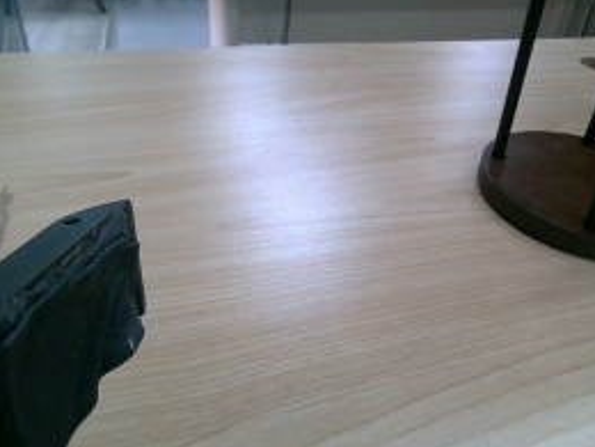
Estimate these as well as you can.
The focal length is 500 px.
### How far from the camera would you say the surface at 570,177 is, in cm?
23.9 centimeters

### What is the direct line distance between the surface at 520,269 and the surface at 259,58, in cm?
27.8 centimeters

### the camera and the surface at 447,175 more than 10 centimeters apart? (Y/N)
Y

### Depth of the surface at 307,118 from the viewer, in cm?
31.1 centimeters

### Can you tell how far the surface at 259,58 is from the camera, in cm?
39.9 centimeters

